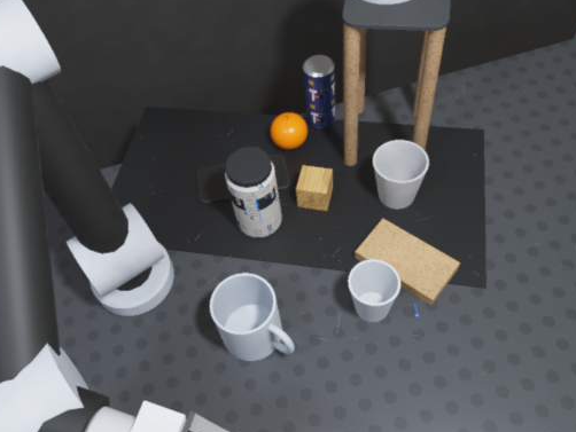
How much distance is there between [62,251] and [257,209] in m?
0.354

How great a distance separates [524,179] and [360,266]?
0.350 metres

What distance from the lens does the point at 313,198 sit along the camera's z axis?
37.61 inches

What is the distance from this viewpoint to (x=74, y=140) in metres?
0.688

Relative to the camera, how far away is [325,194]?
3.074ft

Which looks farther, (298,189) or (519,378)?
(298,189)

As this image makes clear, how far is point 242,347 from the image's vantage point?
80.5 cm

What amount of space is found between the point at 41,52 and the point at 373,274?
1.723 feet

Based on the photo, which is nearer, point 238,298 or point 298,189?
point 238,298

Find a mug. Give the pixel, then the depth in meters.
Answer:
(247,313), 0.883 meters

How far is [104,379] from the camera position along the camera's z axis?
0.847 meters

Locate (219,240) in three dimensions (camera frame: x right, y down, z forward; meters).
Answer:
(-0.112, 0.040, 0.961)

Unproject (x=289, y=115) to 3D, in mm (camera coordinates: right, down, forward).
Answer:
(3, -177, 1022)

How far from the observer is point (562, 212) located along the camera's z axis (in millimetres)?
943

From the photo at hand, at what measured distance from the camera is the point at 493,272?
35.24 inches

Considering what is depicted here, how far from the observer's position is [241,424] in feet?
2.621

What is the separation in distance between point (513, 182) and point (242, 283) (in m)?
0.483

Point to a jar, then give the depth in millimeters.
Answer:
(254,191), 847 millimeters

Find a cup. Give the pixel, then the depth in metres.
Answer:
(399, 167), 0.972 metres
